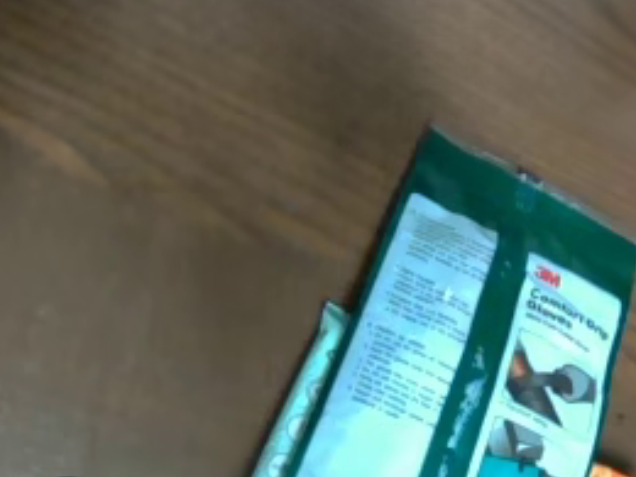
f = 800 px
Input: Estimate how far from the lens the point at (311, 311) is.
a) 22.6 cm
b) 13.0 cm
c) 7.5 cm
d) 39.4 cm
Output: d) 39.4 cm
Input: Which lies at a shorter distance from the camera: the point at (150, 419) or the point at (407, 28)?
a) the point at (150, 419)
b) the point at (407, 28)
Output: a) the point at (150, 419)
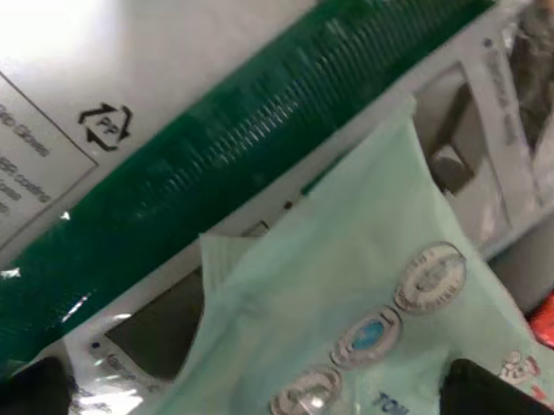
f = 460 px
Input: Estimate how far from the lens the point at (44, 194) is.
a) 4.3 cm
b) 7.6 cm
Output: b) 7.6 cm
